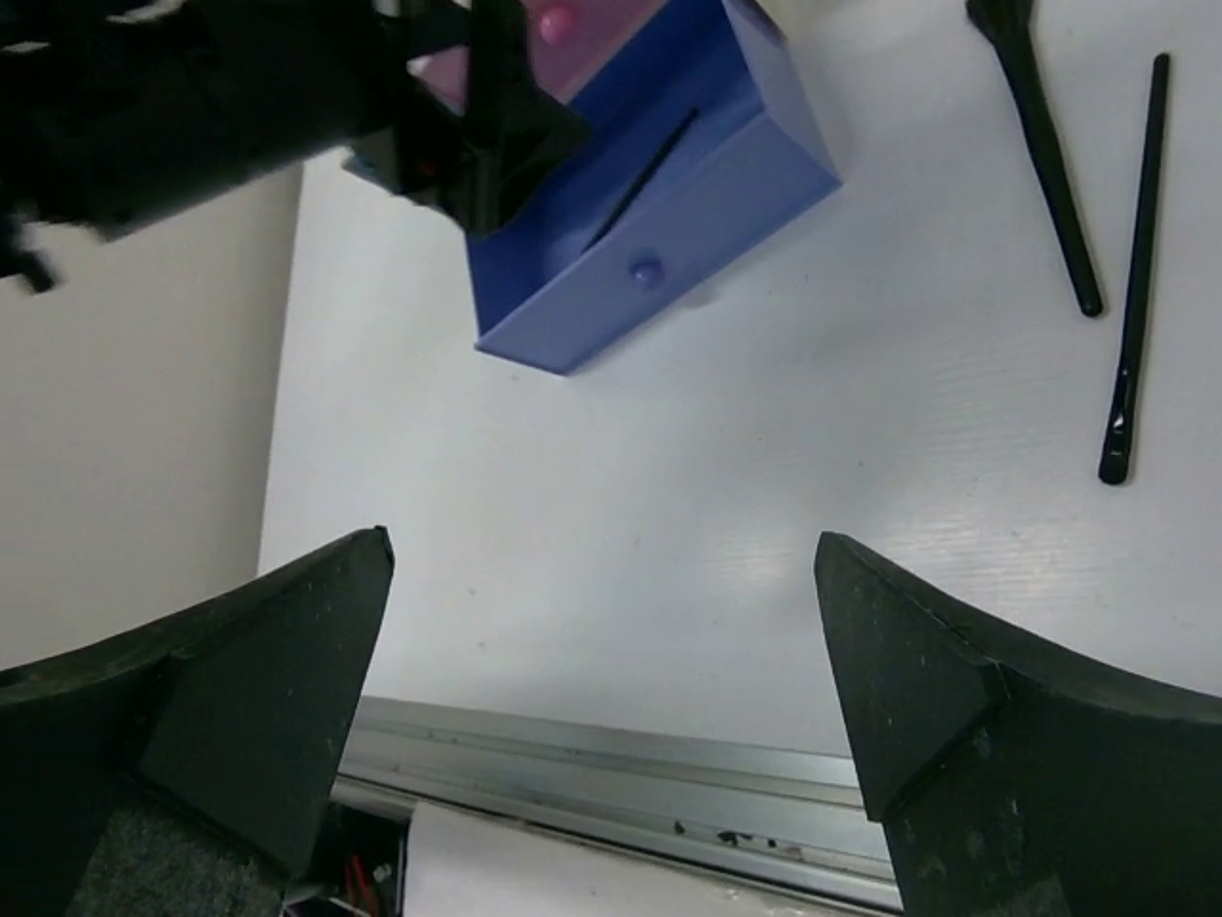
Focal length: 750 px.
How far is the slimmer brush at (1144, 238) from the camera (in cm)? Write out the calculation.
Physical size: about 17.6 cm
Endpoints: (1112, 484), (1169, 56)
Size in the image = sqrt((1169 - 1112)^2 + (484 - 56)^2) = 432 px
Depth = focal length * physical size / size in the image = 750 * 17.6 / 432 = 30.6 cm
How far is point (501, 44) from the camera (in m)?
0.247
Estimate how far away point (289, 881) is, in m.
0.108
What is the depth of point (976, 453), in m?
0.327
